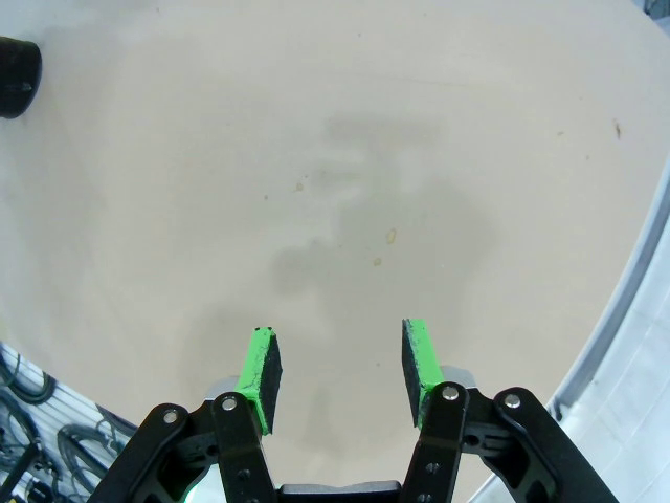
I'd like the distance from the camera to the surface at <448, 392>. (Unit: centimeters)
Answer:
10.4 cm from the camera.
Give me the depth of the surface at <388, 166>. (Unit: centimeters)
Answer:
The camera is 27.3 cm from the surface at <388, 166>.
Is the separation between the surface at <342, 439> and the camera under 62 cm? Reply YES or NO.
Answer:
YES
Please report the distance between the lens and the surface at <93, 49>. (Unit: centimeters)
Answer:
Roughly 24.5 cm from the viewpoint.
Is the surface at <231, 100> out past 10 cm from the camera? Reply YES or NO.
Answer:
YES
